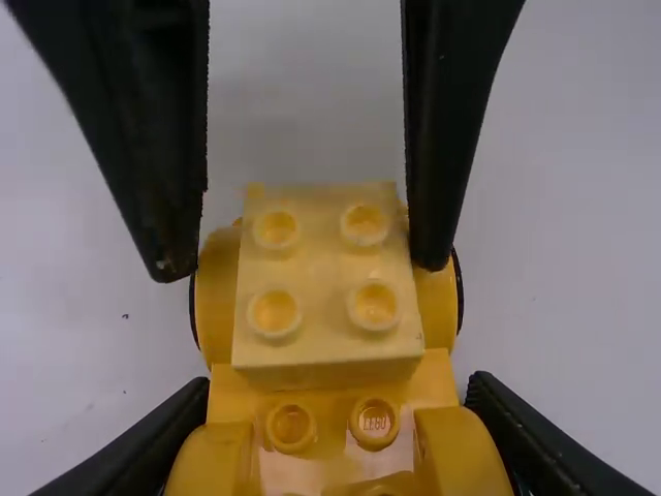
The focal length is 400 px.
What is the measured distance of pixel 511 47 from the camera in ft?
0.59

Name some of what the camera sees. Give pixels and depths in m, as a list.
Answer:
- yellow car chassis [439, 383]: 0.084 m
- four-studded block [327, 310]: 0.076 m

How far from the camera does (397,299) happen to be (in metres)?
0.07

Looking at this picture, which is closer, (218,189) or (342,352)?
(342,352)

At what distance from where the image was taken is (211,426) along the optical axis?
0.07 m

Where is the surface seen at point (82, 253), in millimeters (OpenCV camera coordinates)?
(-82, 1, 128)

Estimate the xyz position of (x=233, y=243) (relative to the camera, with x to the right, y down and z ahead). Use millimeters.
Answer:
(-25, -2, 95)

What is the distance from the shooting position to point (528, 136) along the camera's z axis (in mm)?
150

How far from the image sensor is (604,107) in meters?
0.16

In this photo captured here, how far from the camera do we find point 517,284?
11.8 centimetres

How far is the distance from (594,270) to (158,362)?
129mm

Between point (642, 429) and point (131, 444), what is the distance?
113 mm

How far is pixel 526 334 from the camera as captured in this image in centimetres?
10.8

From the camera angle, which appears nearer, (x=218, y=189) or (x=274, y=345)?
(x=274, y=345)

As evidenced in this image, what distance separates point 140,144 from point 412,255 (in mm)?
54

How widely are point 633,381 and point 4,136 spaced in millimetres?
228

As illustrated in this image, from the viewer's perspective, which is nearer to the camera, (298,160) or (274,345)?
(274,345)

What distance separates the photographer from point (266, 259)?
3.16 inches
